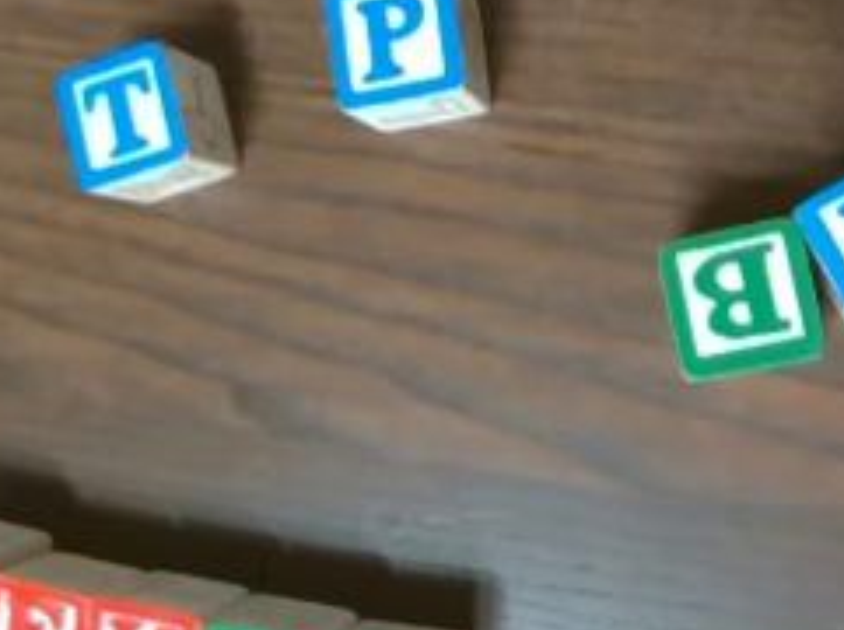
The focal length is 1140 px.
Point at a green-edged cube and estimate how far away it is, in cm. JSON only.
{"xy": [733, 274], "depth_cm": 24.0}
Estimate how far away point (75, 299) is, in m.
0.311
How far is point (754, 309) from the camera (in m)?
0.239
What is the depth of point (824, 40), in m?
0.264
